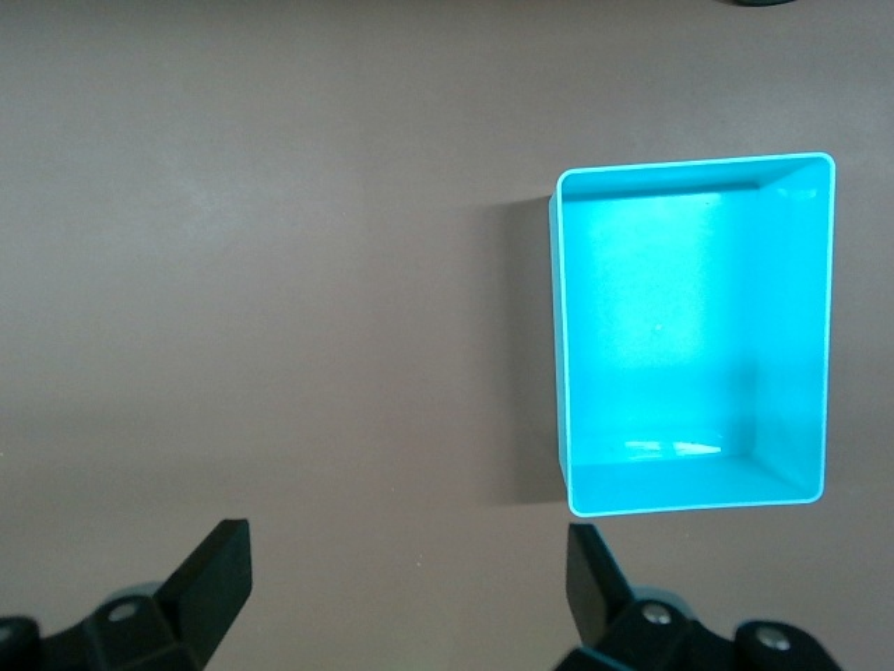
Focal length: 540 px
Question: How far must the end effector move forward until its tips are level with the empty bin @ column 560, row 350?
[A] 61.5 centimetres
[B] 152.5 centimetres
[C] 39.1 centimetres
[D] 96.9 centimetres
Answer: [C] 39.1 centimetres

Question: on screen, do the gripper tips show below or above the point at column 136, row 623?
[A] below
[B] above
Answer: [B] above

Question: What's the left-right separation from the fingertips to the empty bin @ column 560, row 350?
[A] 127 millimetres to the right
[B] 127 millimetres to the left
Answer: [A] 127 millimetres to the right

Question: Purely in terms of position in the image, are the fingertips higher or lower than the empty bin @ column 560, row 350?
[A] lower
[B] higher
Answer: [A] lower

